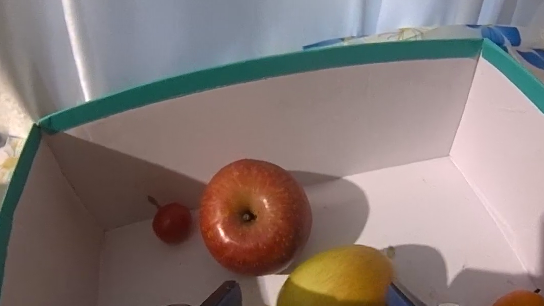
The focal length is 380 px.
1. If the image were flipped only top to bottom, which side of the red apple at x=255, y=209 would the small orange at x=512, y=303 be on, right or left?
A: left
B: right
B
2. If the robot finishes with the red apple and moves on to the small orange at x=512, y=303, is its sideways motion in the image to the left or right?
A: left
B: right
B
